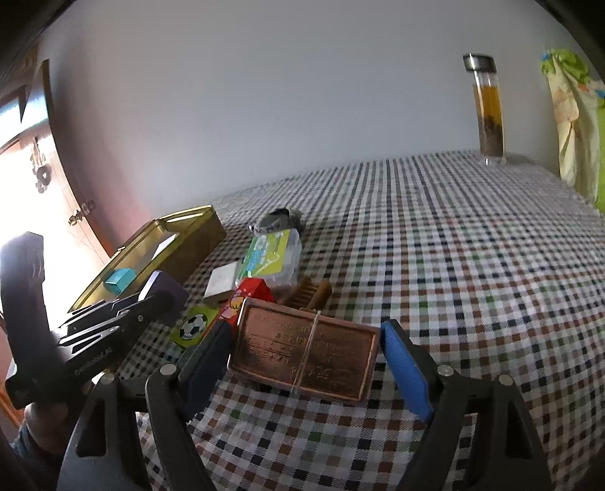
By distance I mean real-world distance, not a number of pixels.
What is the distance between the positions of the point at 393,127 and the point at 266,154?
0.961 ft

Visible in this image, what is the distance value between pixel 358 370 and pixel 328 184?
1.141 ft

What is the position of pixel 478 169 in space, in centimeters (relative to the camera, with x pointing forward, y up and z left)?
(29.6, 15.7, -30.1)

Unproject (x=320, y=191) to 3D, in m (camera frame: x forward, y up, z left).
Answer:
(0.380, 0.116, -0.025)

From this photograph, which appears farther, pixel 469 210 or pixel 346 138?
pixel 346 138

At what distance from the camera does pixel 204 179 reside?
57.7 cm

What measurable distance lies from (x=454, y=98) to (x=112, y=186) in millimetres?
1151

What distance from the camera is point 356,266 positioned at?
204 mm

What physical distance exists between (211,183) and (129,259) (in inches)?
12.67

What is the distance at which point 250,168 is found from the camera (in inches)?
20.91

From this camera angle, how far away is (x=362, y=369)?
0.325ft

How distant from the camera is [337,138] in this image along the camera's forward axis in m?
0.443

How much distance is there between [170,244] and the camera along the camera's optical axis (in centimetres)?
25.5

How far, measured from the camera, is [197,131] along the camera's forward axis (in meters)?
0.488

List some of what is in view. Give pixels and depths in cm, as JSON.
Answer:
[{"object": "copper slab", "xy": [304, 357], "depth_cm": 10.4}]

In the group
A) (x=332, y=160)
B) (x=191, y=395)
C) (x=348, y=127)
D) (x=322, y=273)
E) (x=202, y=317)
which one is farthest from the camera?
(x=332, y=160)

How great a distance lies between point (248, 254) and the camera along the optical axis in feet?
0.740

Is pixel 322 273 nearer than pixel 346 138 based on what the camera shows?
Yes
